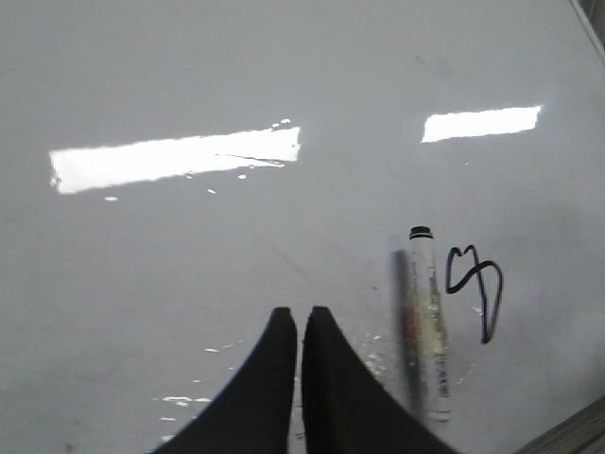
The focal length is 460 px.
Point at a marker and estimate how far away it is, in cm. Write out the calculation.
Location: (425, 300)
Edges: (416, 227), (440, 420)
Size in the image = sqrt((440 - 416)^2 + (420 - 227)^2) = 194 px
True size: about 12.1 cm
Depth = focal length * true size / size in the image = 460 * 12.1 / 194 = 28.7 cm
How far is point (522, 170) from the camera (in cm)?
42.1
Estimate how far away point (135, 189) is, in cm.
25.9
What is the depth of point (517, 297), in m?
0.363
